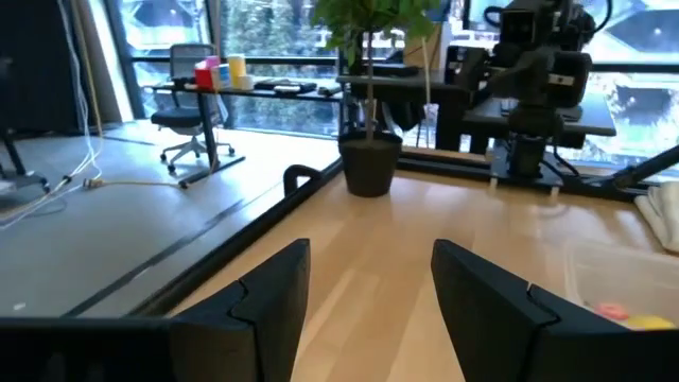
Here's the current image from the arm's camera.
Q: For this image, determine the depth of pixel 102,301.
A: Around 5.0 ft.
Q: How far is pixel 102,301 located from pixel 73,91?
A: Around 10.1 ft.
Q: Who's farther from the camera here, pixel 73,91 or pixel 156,247?
A: Pixel 73,91.
Q: Measure how far pixel 184,90 and pixel 110,195 are from each other.
A: Around 3.3 ft.
Q: So how far away from us is pixel 184,90 in this picture?
A: Around 7.5 ft.
